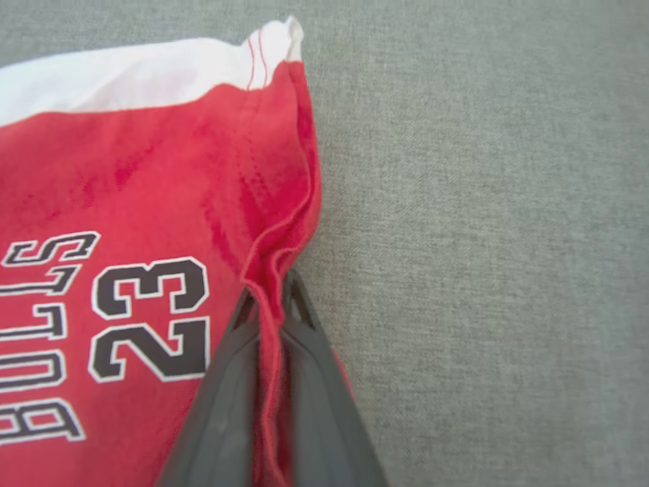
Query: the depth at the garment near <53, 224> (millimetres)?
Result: about 96 millimetres
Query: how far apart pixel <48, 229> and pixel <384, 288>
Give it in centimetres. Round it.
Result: about 11 centimetres
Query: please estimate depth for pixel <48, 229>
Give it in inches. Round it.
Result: about 4 inches
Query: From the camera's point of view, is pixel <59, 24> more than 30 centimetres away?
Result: no
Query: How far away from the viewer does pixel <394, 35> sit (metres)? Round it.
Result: about 0.15 metres
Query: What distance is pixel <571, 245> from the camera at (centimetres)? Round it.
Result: about 12 centimetres
